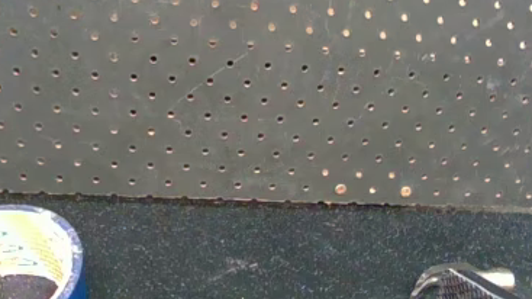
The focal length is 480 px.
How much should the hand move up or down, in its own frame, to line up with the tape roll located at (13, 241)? Down: 11 centimeters.
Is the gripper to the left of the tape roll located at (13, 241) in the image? No.
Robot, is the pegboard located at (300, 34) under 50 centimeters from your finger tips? Yes.
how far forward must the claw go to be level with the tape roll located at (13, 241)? 13 centimeters.
